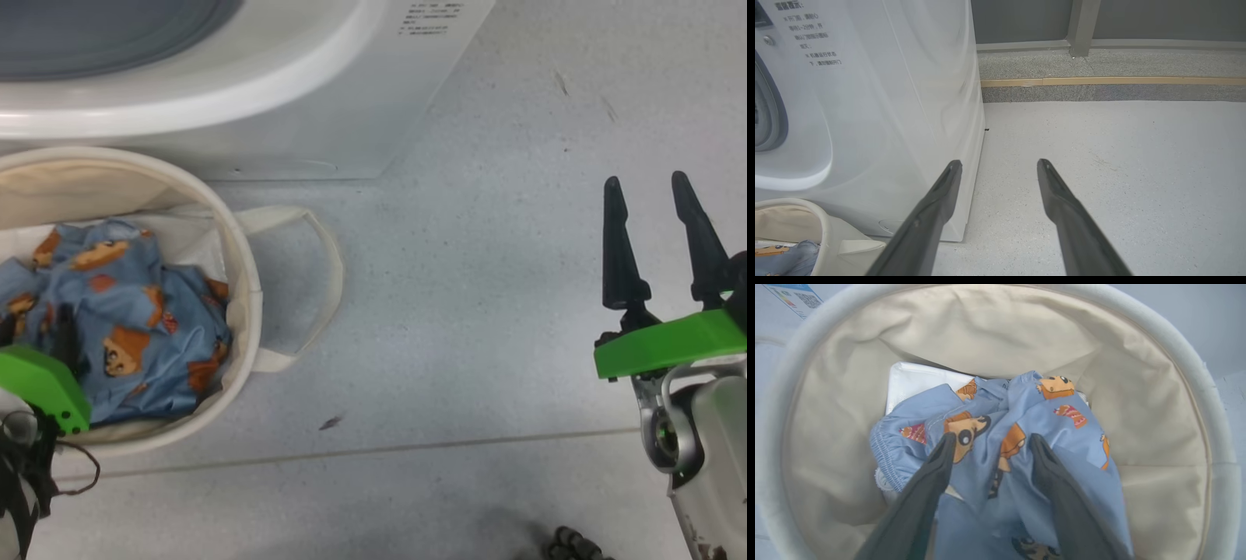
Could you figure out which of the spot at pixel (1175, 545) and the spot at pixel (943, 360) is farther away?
The spot at pixel (943, 360) sits farther back.

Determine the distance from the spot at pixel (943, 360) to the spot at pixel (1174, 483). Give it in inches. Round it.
Roughly 9 inches.

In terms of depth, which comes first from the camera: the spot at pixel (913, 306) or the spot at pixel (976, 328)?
The spot at pixel (913, 306) is the nearer one.

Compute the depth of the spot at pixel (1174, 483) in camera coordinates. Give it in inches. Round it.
Roughly 6 inches from the viewpoint.

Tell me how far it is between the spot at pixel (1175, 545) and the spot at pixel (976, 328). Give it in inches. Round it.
It's about 9 inches.

